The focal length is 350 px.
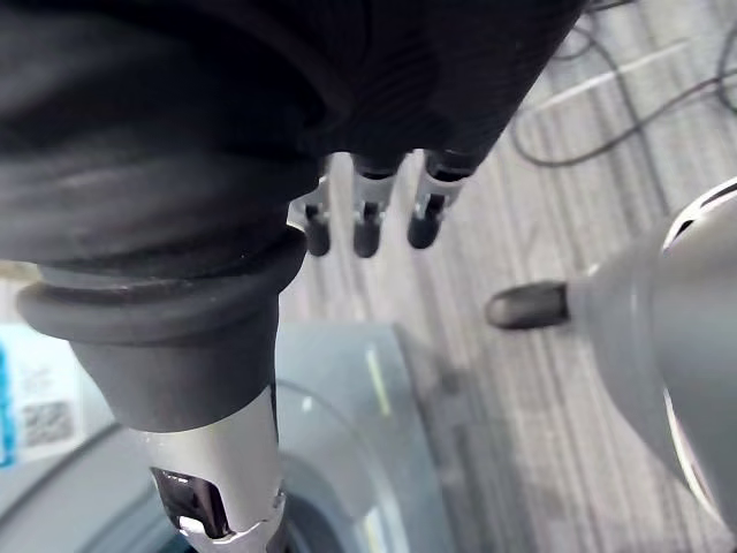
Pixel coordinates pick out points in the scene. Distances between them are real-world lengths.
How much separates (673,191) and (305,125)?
0.645 metres

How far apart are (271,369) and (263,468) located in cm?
2.4

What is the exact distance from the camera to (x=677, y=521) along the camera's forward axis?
474 mm

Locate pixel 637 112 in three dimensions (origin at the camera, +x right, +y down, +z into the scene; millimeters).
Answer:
(416, -265, 512)

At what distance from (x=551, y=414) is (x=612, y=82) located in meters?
0.525

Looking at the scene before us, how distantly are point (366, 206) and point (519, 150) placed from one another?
54.0cm

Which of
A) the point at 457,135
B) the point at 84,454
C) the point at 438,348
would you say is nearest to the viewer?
the point at 457,135

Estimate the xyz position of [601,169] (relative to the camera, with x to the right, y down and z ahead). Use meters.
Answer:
(0.373, -0.185, 0.532)

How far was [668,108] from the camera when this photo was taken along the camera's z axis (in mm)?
494

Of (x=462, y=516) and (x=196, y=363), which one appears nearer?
(x=196, y=363)

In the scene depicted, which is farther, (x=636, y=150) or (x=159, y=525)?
(x=636, y=150)

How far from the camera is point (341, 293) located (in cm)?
77.5

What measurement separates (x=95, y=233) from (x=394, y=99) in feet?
0.157

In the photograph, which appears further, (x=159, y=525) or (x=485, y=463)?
(x=485, y=463)

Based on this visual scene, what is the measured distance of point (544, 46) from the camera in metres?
0.057

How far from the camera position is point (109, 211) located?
0.040 meters

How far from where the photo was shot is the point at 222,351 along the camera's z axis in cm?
6.2

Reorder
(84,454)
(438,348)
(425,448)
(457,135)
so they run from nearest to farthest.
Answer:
(457,135) < (84,454) < (425,448) < (438,348)

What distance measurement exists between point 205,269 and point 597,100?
0.689m

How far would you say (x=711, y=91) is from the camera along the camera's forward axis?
46.9 cm

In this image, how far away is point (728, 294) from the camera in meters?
0.159

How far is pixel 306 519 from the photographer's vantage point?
12.30 inches

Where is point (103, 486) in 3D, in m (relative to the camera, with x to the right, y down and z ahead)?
(-0.146, 0.113, 0.197)
